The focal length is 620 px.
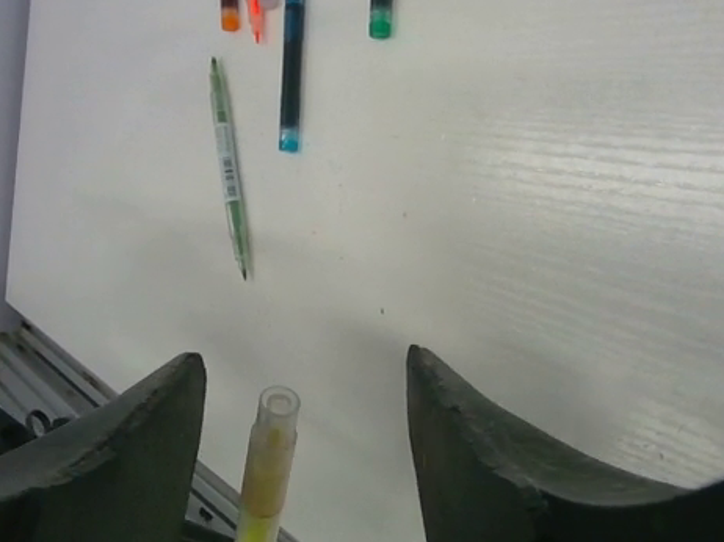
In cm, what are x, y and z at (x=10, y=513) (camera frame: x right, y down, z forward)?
(-3.4, 2.4, 5.8)

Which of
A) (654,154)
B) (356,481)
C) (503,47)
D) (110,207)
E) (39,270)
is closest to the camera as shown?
(654,154)

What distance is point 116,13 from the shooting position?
1.526ft

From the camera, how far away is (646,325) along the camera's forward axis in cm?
20.8

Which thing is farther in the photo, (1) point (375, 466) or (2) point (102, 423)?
(1) point (375, 466)

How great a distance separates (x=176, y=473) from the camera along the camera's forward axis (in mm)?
120

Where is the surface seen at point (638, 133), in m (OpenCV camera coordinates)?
(0.091, -0.045, 0.210)

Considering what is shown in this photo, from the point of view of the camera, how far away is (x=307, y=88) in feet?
1.05

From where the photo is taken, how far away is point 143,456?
9.9 cm

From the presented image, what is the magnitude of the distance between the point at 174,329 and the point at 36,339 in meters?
0.26

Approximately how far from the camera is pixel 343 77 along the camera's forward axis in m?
0.30

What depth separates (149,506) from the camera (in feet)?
0.33

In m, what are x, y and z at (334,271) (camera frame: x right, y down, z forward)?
(-0.014, 0.001, 0.306)

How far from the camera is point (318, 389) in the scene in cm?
31.3

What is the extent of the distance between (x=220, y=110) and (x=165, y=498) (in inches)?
11.50

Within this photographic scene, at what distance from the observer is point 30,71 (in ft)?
1.94

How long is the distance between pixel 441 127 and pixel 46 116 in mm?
450

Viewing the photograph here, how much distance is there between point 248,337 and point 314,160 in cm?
10.9

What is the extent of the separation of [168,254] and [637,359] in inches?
11.95

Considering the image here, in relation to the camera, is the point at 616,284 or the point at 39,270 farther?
the point at 39,270

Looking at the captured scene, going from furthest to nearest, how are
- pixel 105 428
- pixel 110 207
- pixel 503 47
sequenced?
1. pixel 110 207
2. pixel 503 47
3. pixel 105 428

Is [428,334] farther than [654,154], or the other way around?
[428,334]

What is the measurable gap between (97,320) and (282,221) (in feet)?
0.78
